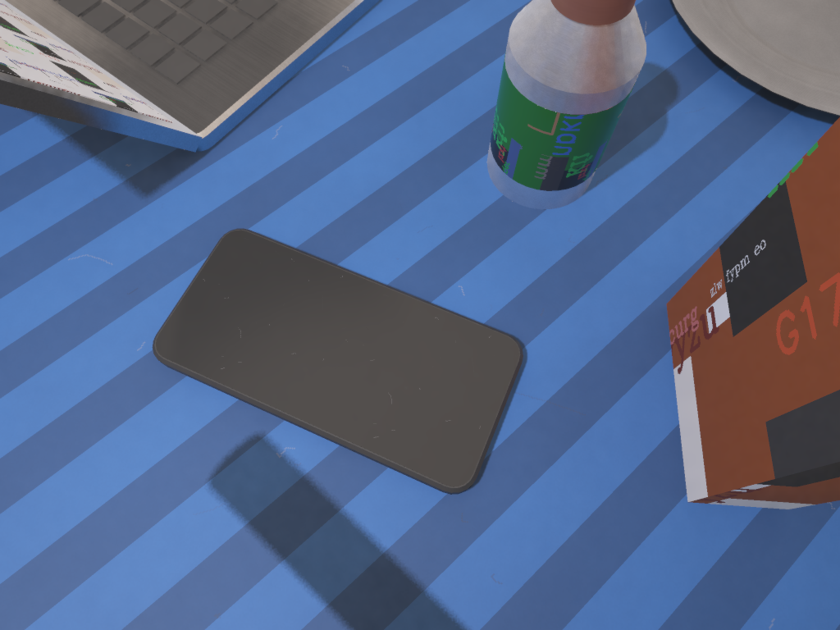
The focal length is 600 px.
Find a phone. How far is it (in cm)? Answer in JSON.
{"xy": [344, 358], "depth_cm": 24.4}
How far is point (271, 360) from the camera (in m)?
0.244
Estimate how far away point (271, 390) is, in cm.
23.9
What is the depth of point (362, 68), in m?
0.319
